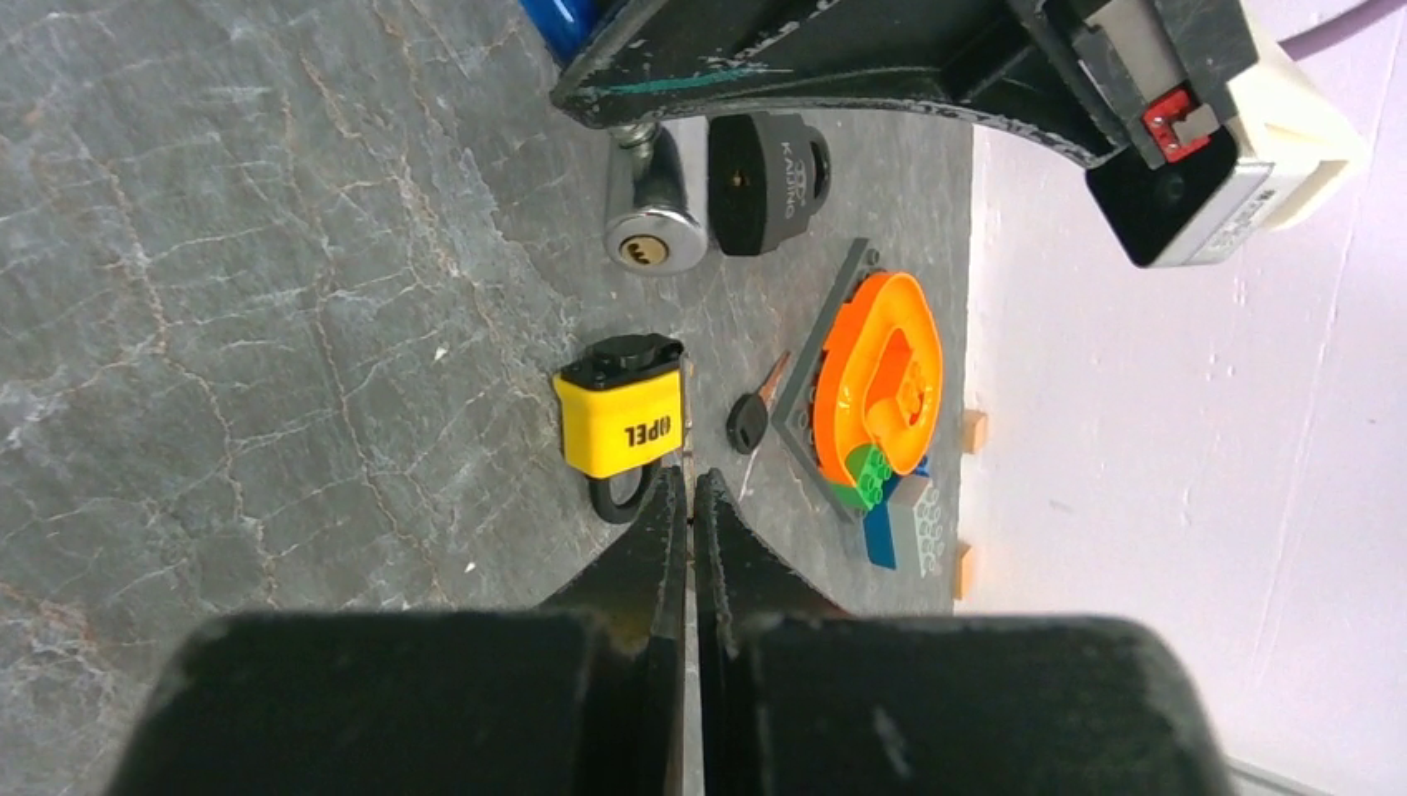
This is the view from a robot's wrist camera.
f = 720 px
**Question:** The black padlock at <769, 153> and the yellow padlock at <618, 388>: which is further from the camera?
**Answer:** the black padlock

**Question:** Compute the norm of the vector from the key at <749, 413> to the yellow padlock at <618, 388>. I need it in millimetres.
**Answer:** approx. 118 mm

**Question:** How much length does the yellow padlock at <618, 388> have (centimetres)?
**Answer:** approx. 7.3 cm

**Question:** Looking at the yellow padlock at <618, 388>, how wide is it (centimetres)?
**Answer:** approx. 4.4 cm

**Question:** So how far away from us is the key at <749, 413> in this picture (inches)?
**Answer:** approx. 13.6 in

